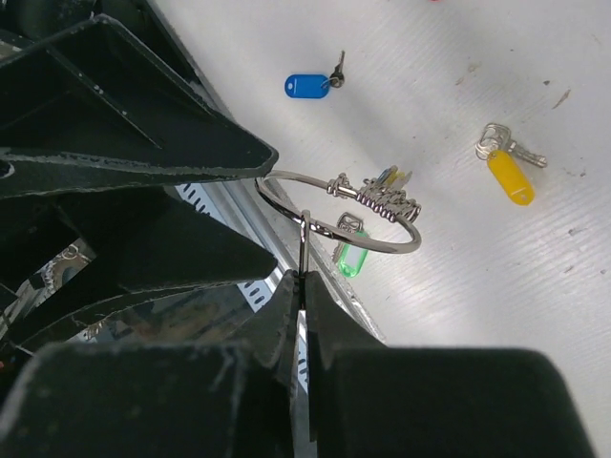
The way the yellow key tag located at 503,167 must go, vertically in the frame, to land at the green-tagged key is down.
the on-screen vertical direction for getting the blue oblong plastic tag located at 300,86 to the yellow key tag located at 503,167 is down
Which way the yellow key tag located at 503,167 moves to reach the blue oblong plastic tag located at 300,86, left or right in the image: left.
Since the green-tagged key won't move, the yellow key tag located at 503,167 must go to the left in the image to meet it.
